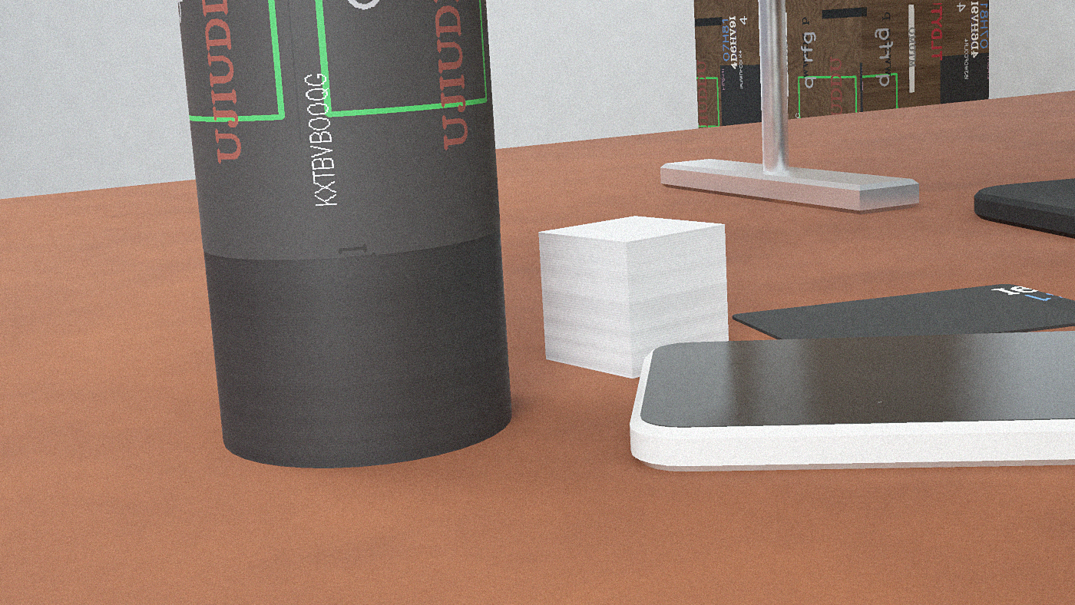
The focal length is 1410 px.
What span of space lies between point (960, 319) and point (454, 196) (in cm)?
15.7

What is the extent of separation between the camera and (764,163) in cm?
63.8

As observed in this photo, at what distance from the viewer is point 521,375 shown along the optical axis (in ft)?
1.08

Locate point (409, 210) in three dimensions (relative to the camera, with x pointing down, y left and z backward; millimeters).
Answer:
(-17, 24, -260)

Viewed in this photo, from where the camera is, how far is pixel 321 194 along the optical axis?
0.26 metres

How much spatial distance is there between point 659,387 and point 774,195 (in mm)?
355

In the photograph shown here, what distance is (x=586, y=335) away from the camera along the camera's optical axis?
33.1cm

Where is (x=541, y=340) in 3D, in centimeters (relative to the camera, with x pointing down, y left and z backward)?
(1.0, -0.1, -36.7)

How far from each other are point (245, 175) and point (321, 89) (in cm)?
2.2

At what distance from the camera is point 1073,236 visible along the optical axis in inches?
18.81

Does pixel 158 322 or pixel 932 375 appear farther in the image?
pixel 158 322

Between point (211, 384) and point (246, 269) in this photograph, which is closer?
point (246, 269)

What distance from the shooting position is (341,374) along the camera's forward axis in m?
0.26

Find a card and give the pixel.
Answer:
(920, 315)

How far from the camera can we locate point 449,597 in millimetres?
201

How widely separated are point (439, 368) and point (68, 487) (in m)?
0.07

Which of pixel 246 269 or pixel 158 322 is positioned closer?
pixel 246 269

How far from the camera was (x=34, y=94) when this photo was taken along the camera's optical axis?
3.20 m
